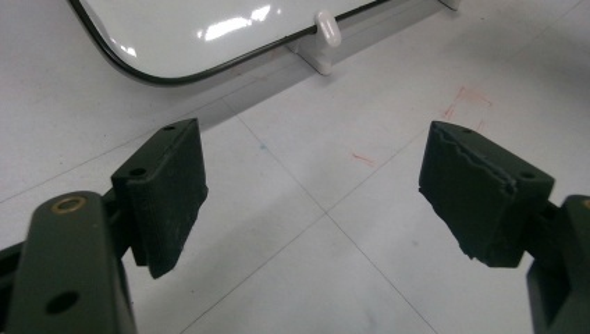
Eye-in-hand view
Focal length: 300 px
<question>What's the distance from my viewpoint to the white clip at (327, 27) in centimetres? Return JSON.</question>
<answer>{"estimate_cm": 17.9}</answer>
<question>Checking: how far is the point at (497, 208) from my camera right now in centimetres? Return JSON.</question>
<answer>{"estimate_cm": 7.4}</answer>
<question>Estimate depth: the point at (336, 237). (in centimetres) Return JSON.</question>
<answer>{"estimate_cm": 14.6}</answer>
<question>How much is the distance from the point at (155, 299) to the white clip at (327, 27) in centimetres? Return JSON.</question>
<answer>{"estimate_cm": 16.6}</answer>
<question>Say the depth of the point at (308, 17). (in centimetres) Return JSON.</question>
<answer>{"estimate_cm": 17.7}</answer>
